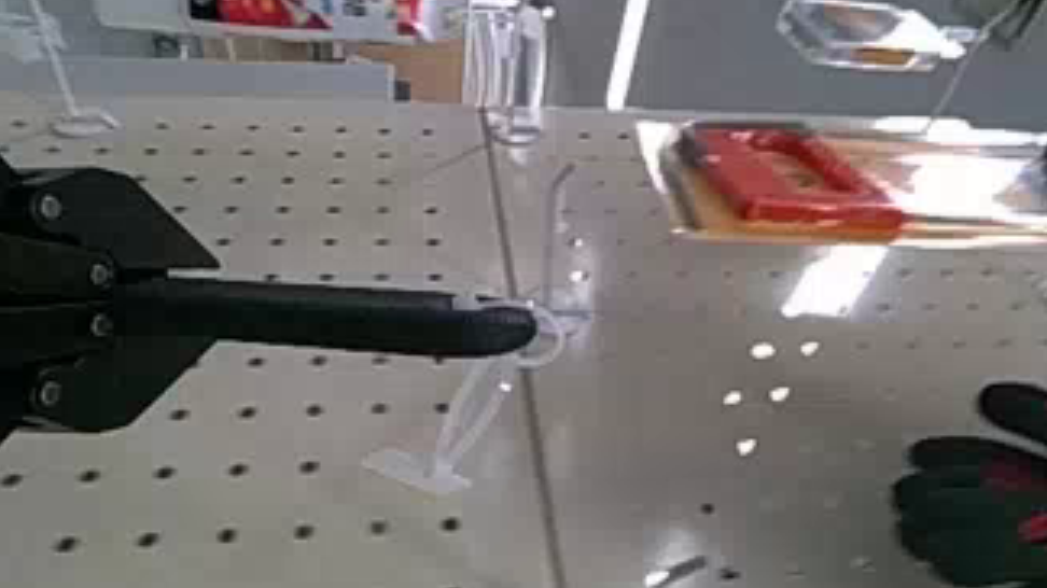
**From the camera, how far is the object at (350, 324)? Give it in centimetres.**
11.2 centimeters.

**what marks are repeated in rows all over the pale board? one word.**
holes

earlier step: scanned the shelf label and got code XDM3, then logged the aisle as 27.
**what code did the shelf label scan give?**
the shelf label scan gave the code XDM3.

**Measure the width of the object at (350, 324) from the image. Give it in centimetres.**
1.0 centimeters.

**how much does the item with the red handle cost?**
i can't tell its price from this photo.

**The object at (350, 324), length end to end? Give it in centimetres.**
7.0 centimeters.

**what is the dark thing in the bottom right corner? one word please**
glove

